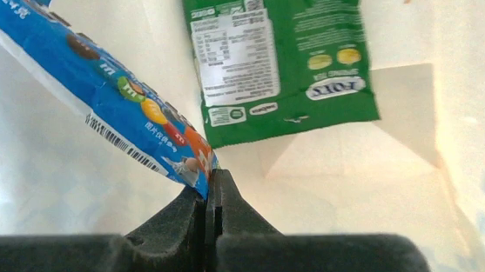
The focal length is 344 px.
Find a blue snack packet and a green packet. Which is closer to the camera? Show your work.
Blue snack packet: pixel (77, 87), depth ~ 10.8 cm
Green packet: pixel (278, 35), depth ~ 24.2 cm
Depths: 10.8 < 24.2
Closer: blue snack packet
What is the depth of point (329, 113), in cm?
26.5
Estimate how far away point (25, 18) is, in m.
0.105
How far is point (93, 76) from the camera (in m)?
0.110
